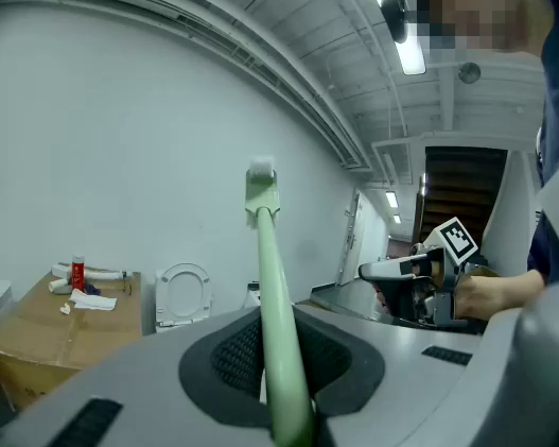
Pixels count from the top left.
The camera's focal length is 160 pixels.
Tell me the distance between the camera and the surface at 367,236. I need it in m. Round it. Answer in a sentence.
Looking through the camera, the surface at 367,236 is about 3.8 m away.
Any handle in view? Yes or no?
yes
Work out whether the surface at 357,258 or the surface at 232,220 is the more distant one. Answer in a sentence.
In this photo, of the surface at 357,258 and the surface at 232,220, the more distant one is the surface at 357,258.
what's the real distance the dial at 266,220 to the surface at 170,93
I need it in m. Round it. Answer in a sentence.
This image doesn't seem to have a dial in it.
